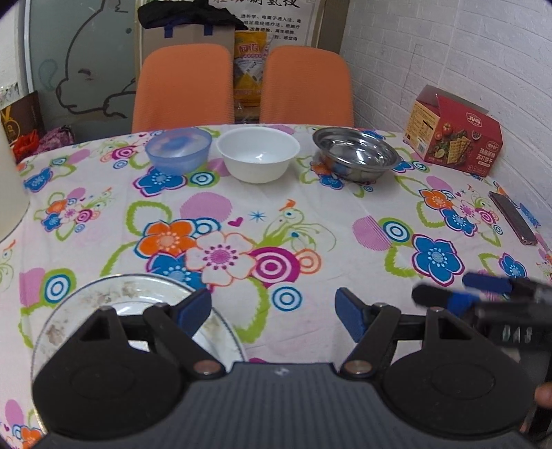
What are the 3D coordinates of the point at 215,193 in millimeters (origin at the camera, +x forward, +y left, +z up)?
(324, 91, 47)

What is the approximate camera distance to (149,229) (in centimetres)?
26.8

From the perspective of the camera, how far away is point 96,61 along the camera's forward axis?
34.95 inches

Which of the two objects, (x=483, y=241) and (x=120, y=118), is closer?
(x=483, y=241)

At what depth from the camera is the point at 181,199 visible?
1.020 feet

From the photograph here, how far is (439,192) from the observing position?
41.5 centimetres

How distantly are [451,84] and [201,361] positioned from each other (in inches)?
35.32

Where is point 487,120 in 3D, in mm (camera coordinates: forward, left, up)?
(438, -494, 266)

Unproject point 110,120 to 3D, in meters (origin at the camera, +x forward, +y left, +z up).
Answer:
(1.167, 1.043, 0.650)

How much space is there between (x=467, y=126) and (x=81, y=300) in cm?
70.0

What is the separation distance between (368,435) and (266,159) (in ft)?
1.281

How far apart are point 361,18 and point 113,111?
1448 millimetres

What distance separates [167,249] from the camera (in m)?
0.253

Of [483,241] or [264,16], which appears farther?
[264,16]

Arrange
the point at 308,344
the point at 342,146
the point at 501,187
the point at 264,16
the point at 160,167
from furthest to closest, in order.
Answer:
the point at 264,16 > the point at 501,187 > the point at 342,146 > the point at 160,167 > the point at 308,344

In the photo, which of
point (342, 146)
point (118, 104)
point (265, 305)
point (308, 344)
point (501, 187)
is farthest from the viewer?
point (118, 104)

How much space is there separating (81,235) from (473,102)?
0.921 meters

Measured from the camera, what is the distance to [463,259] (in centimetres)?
29.6

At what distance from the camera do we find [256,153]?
0.392 m

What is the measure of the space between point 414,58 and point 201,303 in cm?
101.3

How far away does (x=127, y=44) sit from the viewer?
2.943 ft

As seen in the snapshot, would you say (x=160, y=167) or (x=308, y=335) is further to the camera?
(x=160, y=167)

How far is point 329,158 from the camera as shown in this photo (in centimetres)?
37.4
